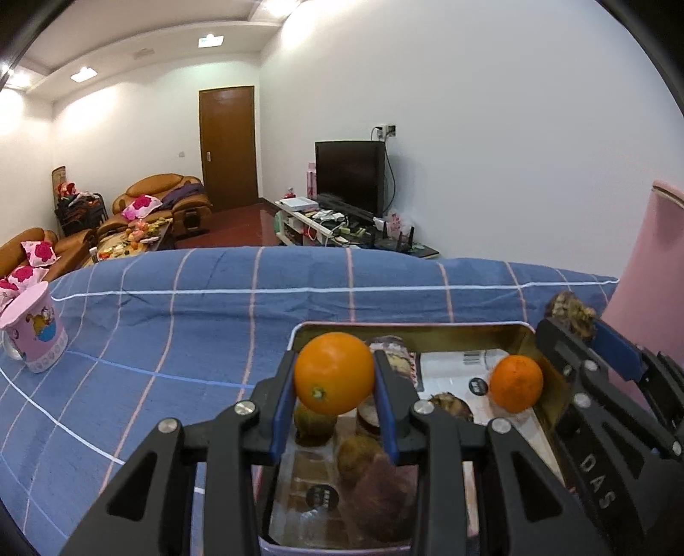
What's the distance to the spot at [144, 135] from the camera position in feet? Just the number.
8.4
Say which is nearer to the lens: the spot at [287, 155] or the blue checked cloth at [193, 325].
blue checked cloth at [193, 325]
